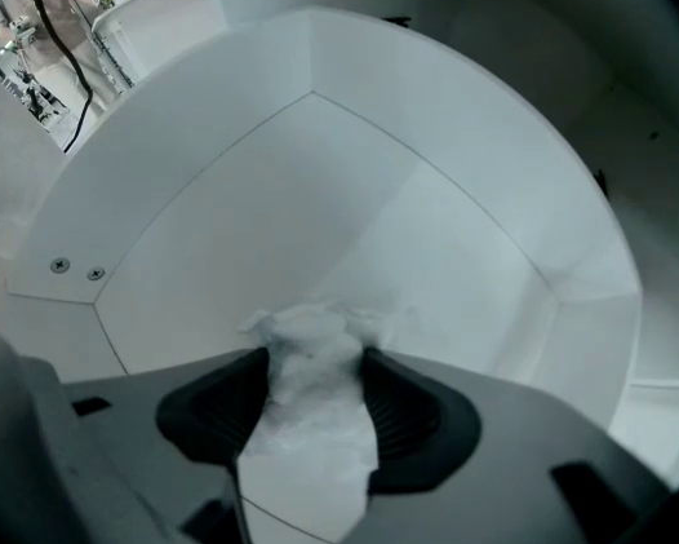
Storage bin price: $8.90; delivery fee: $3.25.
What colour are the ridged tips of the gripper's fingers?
The ridged fingertips are black.
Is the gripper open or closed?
The gripper is partly open, with a gap between its two fingers where some soft, crumpled material sits.
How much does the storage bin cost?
The storage bin costs $8.90.
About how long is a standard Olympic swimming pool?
50 metres
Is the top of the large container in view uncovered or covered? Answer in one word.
Uncovered
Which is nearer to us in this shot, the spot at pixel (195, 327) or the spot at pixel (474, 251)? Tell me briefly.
Looks like the spot at pixel (195, 327).
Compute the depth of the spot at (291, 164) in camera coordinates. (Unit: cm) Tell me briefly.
Around 12.3 cm.
